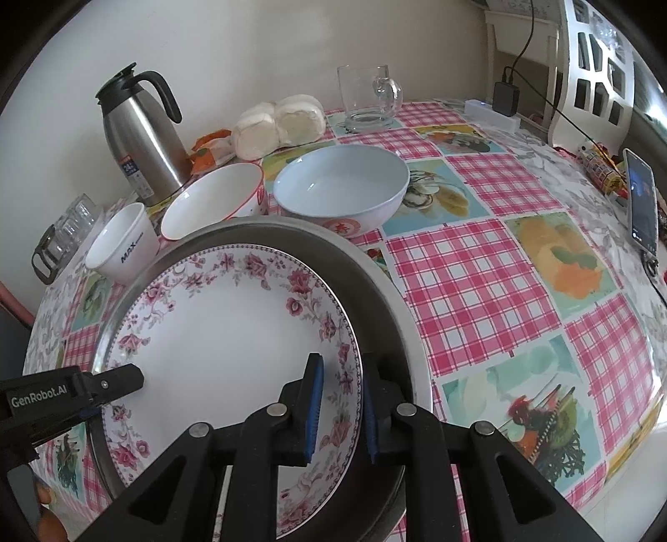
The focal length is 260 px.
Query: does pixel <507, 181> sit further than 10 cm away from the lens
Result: Yes.
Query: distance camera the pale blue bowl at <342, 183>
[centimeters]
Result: The depth is 22.8 cm.
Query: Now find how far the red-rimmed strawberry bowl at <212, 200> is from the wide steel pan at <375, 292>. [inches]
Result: Estimated: 8.9 in.
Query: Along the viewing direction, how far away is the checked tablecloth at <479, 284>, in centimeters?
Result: 18.2 cm, roughly.
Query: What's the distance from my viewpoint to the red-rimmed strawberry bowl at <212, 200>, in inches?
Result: Around 9.8 in.
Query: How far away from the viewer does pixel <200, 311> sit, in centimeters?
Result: 16.4 cm or so.
